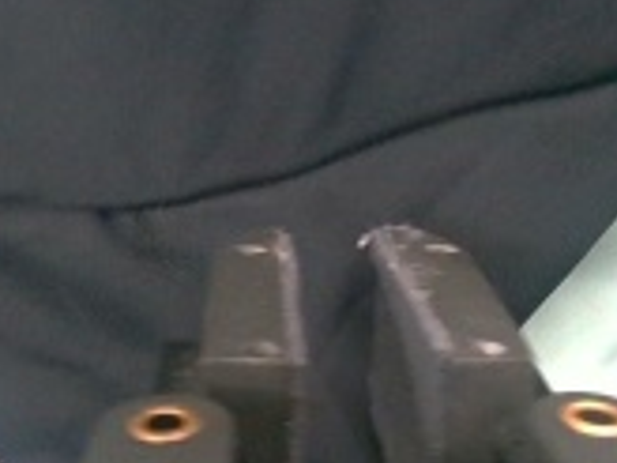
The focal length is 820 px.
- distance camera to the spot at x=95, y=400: 0.126 metres
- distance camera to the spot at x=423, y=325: 0.086 metres
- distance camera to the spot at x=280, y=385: 0.078 metres
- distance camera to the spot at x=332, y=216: 0.119 metres
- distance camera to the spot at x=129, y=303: 0.130 metres
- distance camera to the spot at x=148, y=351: 0.126 metres
